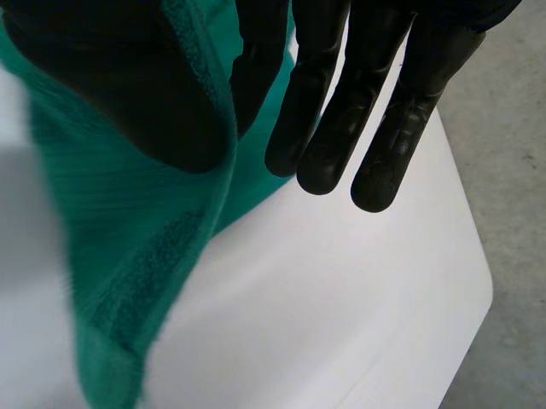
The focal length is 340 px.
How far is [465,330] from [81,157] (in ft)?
1.86

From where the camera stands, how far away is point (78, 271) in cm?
19.1

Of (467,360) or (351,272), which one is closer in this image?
(351,272)

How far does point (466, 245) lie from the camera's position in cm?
57.3

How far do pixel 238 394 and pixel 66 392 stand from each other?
121 mm

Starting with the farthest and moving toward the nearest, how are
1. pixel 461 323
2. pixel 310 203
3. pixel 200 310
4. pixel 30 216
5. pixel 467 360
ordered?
pixel 467 360 → pixel 461 323 → pixel 310 203 → pixel 200 310 → pixel 30 216

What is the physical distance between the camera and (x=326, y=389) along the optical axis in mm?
307

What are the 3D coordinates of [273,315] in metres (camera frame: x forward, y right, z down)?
(0.281, 0.003, 0.095)

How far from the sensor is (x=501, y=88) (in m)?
0.54

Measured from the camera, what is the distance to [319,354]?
0.31 meters

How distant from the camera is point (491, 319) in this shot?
0.65 m

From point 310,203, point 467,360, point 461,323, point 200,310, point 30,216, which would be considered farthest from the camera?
point 467,360

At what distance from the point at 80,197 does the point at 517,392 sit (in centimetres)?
85.0

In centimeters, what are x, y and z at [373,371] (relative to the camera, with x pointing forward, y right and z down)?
(35.1, 10.9, 17.9)

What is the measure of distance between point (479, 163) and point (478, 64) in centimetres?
16.6

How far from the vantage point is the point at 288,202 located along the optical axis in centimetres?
30.9

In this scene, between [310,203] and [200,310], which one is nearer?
[200,310]

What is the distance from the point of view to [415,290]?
435 mm

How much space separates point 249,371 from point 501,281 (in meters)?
0.58

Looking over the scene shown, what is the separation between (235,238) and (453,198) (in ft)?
1.52

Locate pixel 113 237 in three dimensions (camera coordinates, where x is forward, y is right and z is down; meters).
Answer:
(0.195, -0.091, 0.021)

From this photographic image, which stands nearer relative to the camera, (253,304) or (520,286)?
(253,304)

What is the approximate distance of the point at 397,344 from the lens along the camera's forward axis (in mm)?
389
